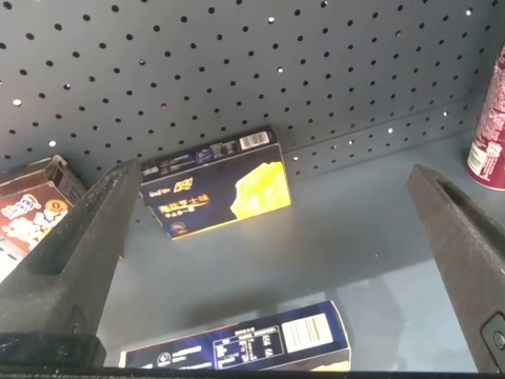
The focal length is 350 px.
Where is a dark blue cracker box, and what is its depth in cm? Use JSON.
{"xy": [213, 184], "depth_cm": 39.5}
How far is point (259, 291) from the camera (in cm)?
37.7
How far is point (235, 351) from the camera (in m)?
0.240
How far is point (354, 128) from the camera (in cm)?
42.5
